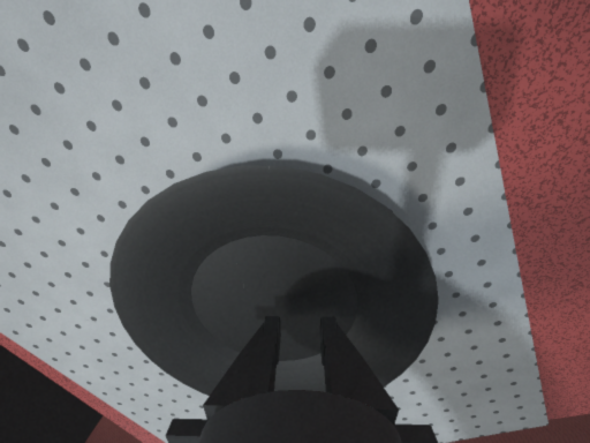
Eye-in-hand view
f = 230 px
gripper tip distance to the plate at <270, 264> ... 4.1 cm
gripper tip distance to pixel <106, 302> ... 13.5 cm
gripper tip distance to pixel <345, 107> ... 11.8 cm
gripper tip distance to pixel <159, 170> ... 11.4 cm
